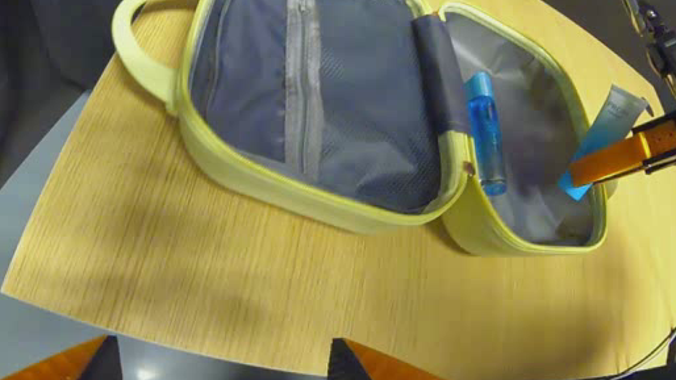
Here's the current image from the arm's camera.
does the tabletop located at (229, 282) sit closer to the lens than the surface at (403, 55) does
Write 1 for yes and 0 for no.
1
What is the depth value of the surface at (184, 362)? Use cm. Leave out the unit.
90.8
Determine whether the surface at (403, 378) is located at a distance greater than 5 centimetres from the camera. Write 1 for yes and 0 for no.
1
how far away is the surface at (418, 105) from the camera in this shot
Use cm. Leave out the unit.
37.1
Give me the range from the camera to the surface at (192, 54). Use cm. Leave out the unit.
26.7
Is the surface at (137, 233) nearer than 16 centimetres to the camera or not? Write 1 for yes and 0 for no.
0
